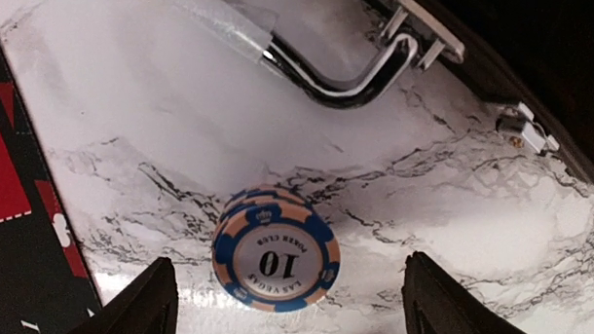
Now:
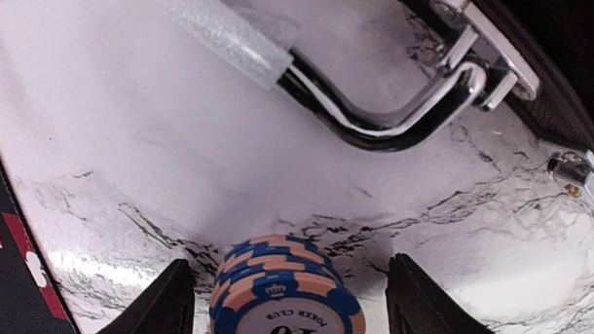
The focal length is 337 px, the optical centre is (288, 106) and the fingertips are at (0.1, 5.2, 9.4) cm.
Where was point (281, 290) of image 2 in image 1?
[268, 216]
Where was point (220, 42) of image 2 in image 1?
[221, 29]
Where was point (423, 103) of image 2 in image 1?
[372, 68]
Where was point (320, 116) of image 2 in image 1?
[296, 82]
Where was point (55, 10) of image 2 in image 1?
[88, 10]
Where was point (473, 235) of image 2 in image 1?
[436, 189]
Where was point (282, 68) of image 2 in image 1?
[266, 45]
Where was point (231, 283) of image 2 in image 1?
[229, 218]
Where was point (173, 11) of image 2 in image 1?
[186, 8]
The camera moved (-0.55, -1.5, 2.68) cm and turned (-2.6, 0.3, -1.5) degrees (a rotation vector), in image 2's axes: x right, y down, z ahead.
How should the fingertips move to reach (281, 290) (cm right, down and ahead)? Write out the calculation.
Match in image 1: (268, 216)
Lens distortion: too large to triangulate
Depth ≈ 7.1 cm
Right of the camera ≈ -0.2 cm
Down from the camera ≈ 4.3 cm
From the fingertips = (right, down, depth) − fingertips = (-0.2, 4.3, 7.1) − (0.1, 5.2, 9.4) = (-0.3, -0.9, -2.3) cm
Is that point where the fingertips would close? maybe
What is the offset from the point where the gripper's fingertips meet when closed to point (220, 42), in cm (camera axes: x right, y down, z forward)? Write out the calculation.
Match in image 1: (221, 29)
Lens distortion: small
Corrected for the turn = (221, 29) rotated by (2.6, -0.3, 1.5) degrees = (221, 11)
Shift in y = 11 − 42 = -31 px
Pixels from centre = 11 − 106 = -95 px
Depth = (focal length × move down − pixels from centre × move ahead) ÷ shift = (337 × (-1.5) − (-95) × 2.68) ÷ (-31) = (-505.5 − (-254.6)) ÷ (-31) = -250.9 ÷ (-31) = 8.1 cm
Right of the camera = (x − centre x) × depth ÷ focal length = (220 − 288) × 8.1 ÷ 337 = -1.6 cm
Down from the camera = (y − centre y) × depth ÷ focal length = (42 − 106) × 8.1 ÷ 337 = -1.5 cm
From the fingertips = (right, down, depth) − fingertips = (-1.6, -1.5, 8.1) − (0.1, 5.2, 9.4) = (-1.7, -6.7, -1.3) cm
Is that point where the fingertips would close? no
